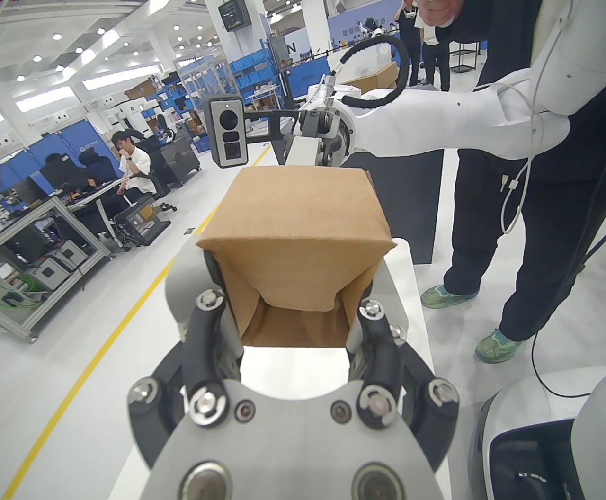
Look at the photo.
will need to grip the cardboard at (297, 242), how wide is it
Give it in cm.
A gripper closing on the cardboard at (297, 242) needs an opening of about 7.5 cm.
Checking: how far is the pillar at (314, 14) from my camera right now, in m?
The z-distance from the camera to the pillar at (314, 14) is 5.220 m.
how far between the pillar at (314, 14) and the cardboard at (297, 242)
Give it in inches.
A string stretched from the pillar at (314, 14) to the cardboard at (297, 242) would measure 307.9 in.
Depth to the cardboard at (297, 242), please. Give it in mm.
Relative to the camera, the cardboard at (297, 242) sits at a depth of 93 mm.
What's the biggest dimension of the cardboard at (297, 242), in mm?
The longest measurement of the cardboard at (297, 242) is around 106 mm.
